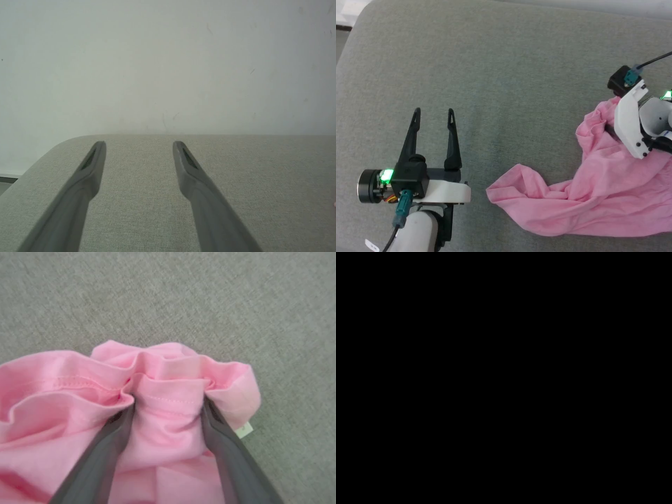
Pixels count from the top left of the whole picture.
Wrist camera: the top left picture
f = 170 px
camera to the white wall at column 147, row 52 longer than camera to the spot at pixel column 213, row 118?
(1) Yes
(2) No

(2)

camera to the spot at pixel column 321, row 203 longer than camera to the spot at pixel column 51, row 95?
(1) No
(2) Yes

(1)

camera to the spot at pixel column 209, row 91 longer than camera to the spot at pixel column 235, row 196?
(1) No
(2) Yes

(2)

